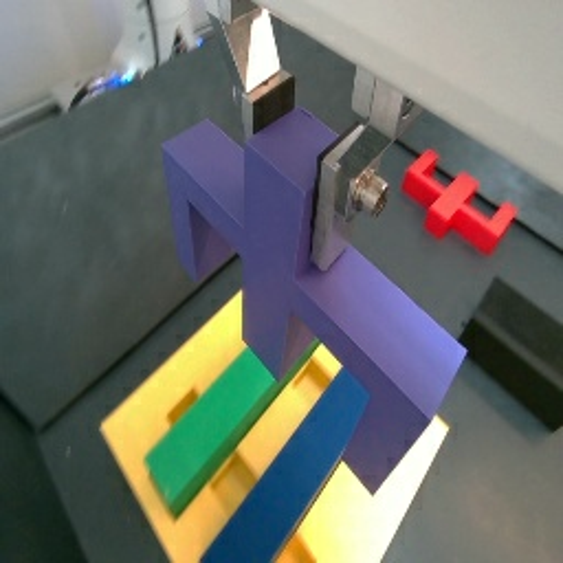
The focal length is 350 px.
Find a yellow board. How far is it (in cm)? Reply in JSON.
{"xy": [346, 520], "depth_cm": 28.2}
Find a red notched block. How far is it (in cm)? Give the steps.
Location: (449, 205)
Opposite edges: (434, 234), (472, 178)
Size in pixels = sqrt((472 - 434)^2 + (234 - 178)^2) = 68 px
Actual size: about 10.5 cm
Distance from the camera = focal length * actual size / size in pixels = 350 * 10.5 / 68 = 54.0 cm
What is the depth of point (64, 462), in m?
0.35
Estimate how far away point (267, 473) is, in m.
0.27
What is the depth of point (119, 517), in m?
0.33
